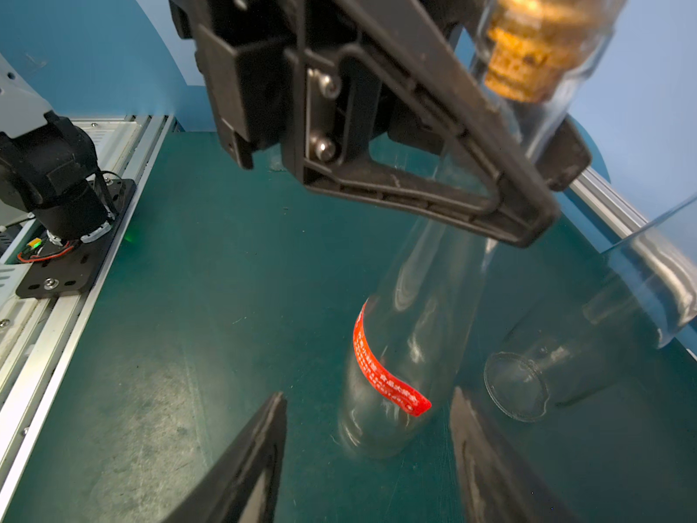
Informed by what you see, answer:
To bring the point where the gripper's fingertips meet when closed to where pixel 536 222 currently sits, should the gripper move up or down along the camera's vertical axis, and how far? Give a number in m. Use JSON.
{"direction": "up", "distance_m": 0.056}

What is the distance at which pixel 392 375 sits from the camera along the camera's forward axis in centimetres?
17.7

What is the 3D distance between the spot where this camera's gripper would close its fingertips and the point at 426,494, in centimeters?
24.6

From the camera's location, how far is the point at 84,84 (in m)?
0.585

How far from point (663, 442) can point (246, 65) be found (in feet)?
1.670

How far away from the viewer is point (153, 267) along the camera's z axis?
1.347 feet

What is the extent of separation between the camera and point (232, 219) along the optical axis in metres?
0.475

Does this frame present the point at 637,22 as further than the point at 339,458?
Yes

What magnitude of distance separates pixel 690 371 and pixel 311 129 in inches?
22.13

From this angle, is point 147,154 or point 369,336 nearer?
point 369,336

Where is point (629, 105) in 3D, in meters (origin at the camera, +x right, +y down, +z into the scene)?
(0.446, -0.230, 0.429)

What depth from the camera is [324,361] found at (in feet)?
1.134

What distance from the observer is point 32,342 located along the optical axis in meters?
0.345

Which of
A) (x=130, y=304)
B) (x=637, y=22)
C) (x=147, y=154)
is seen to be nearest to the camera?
(x=130, y=304)

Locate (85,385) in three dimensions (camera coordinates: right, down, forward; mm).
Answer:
(-266, 117, 319)

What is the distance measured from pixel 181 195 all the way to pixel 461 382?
497 mm

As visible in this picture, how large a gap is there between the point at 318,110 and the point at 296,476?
0.297 metres

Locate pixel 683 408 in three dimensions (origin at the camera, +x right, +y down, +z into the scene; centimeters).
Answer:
(40.6, 16.6, 34.3)

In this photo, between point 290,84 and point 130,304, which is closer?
point 290,84

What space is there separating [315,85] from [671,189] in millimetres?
566

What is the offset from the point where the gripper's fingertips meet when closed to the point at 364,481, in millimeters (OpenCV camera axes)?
(10, 143, 183)

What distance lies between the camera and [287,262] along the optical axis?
42.9cm

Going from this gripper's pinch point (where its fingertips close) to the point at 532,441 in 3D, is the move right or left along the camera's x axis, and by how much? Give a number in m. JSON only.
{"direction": "right", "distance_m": 0.189}

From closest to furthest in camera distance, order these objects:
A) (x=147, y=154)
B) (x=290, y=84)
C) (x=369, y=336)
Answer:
1. (x=290, y=84)
2. (x=369, y=336)
3. (x=147, y=154)

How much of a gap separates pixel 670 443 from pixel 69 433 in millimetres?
620

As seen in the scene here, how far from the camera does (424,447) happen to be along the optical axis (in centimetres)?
29.9

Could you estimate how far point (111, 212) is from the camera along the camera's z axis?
43.5 centimetres
